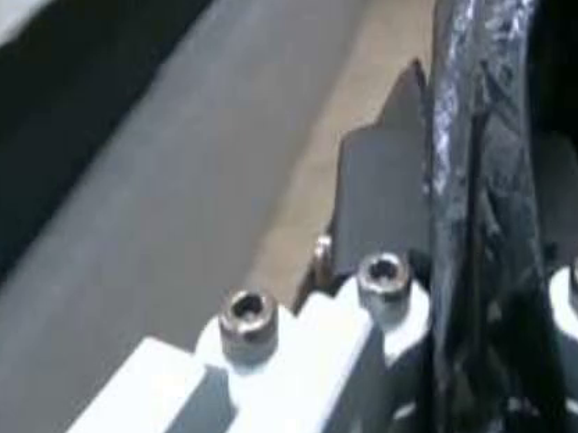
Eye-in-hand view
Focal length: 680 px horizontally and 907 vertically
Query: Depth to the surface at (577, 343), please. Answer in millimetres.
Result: roughly 83 millimetres
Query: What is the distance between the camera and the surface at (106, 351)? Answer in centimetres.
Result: roughly 50 centimetres
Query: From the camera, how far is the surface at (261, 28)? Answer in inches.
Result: roughly 28 inches
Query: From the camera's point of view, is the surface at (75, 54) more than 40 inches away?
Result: no
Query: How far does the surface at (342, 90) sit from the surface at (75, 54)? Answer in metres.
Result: roughly 0.46 metres
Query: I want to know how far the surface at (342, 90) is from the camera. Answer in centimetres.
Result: roughly 89 centimetres
